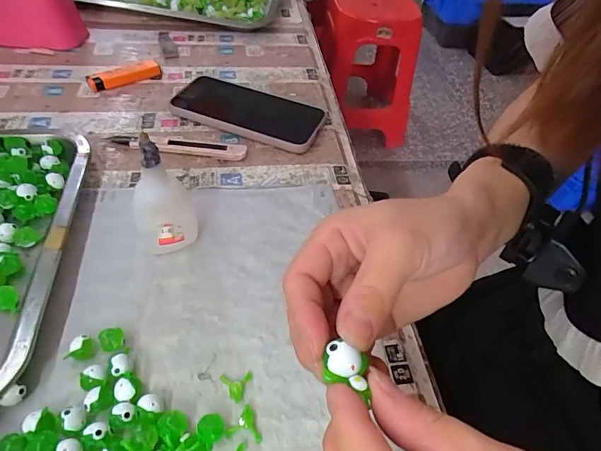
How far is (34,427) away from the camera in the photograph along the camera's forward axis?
226 mm

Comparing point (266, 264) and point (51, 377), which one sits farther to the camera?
point (266, 264)

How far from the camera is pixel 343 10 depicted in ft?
4.74

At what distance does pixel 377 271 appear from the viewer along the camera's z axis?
0.563ft

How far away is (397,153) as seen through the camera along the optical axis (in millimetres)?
1790

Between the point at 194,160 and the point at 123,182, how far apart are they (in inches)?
2.67

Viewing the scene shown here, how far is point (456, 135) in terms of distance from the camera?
78.52 inches

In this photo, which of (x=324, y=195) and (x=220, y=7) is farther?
(x=220, y=7)

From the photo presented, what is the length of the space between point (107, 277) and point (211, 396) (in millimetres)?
124

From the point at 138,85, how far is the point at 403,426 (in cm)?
47.5

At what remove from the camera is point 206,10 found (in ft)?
1.98

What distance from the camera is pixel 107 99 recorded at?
18.35 inches

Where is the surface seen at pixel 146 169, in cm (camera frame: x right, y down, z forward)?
(-10.2, -3.7, 27.3)

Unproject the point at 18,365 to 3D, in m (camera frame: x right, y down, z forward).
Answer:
(-0.165, 0.082, 0.242)

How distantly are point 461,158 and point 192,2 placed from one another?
152.7 centimetres

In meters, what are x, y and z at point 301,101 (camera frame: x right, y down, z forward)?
(0.001, -0.145, 0.485)

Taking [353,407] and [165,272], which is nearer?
[353,407]

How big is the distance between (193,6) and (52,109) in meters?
0.28

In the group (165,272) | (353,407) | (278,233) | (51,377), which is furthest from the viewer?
(278,233)

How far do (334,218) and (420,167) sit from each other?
64.59 inches

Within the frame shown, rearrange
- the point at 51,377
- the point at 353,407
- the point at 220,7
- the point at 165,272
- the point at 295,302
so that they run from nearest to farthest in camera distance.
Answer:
1. the point at 353,407
2. the point at 295,302
3. the point at 51,377
4. the point at 165,272
5. the point at 220,7

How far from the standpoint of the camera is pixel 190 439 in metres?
0.23

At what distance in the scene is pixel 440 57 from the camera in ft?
8.38
